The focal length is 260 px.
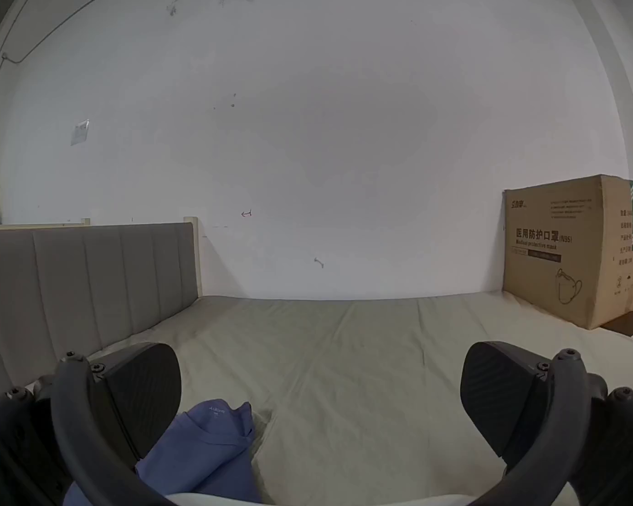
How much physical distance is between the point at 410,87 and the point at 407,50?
0.743 feet

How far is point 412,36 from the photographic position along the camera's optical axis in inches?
37.46

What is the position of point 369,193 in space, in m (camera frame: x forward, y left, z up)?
(1.097, -0.235, 0.260)

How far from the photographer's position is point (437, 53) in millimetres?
955

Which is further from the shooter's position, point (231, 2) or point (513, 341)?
point (231, 2)

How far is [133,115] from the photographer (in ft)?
3.74

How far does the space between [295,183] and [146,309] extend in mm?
802

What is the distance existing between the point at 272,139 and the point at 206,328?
848 mm

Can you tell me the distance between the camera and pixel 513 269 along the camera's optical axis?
3.275 ft

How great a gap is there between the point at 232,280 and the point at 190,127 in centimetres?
81.0

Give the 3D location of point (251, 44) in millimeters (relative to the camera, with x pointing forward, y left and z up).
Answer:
(1035, 360, 1092)

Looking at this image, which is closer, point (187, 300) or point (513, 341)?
point (513, 341)

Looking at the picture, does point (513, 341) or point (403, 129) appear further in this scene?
point (403, 129)

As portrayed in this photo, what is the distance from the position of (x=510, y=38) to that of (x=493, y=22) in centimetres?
14.7

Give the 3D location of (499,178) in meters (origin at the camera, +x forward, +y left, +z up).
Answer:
(1.026, -0.902, 0.338)

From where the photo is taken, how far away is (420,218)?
43.00 inches

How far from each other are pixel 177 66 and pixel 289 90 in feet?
2.43

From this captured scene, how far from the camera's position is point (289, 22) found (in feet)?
3.28

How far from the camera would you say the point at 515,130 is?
0.97 metres

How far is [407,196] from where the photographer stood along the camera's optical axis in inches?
42.66

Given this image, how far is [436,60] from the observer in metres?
0.96
